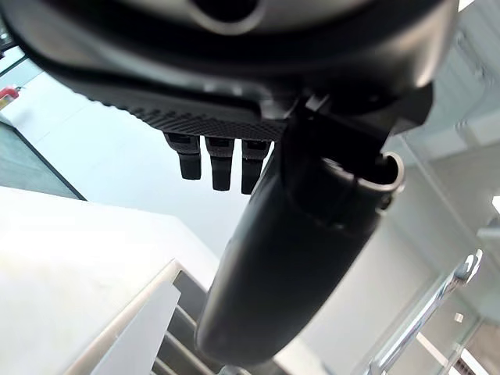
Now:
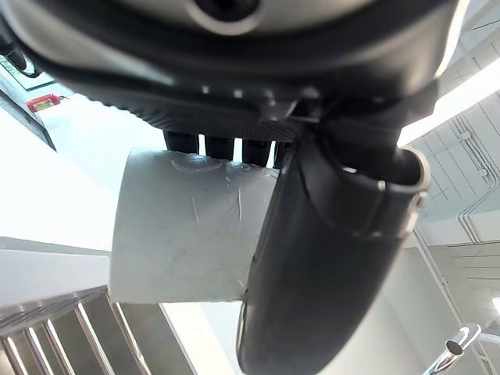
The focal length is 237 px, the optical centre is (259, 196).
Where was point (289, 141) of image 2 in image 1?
on the gripper
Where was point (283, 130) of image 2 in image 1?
on the gripper
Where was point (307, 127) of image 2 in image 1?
on the gripper
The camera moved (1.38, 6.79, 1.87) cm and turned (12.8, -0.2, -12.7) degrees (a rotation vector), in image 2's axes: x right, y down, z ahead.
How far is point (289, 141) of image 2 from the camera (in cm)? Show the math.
Same point in image 1: it moves with the camera, so can't triangulate
Estimated depth ≈ 7.5 cm
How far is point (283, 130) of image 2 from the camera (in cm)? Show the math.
Same point in image 1: it moves with the camera, so can't triangulate
Estimated depth ≈ 6.4 cm
